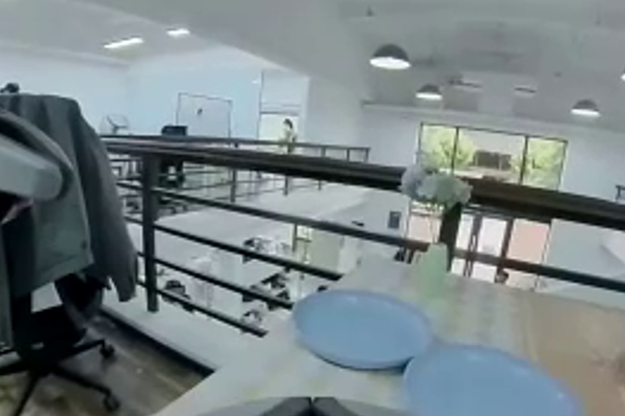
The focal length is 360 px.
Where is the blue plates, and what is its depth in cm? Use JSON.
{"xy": [367, 329], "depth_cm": 63.5}
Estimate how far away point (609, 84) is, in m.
4.679
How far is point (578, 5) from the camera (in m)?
3.489
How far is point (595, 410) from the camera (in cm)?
42.3
